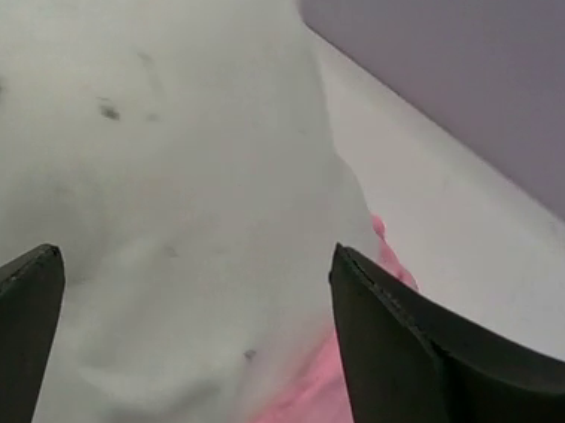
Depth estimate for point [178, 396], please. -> Looks like 8.1 inches.
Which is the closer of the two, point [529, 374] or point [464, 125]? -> Point [529, 374] is closest.
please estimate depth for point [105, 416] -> 7.4 inches from the camera.
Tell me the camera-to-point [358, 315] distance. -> Estimated at 4.9 inches.
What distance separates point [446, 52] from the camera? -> 27.3 inches from the camera.
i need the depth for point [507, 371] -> Roughly 3.0 inches from the viewpoint.
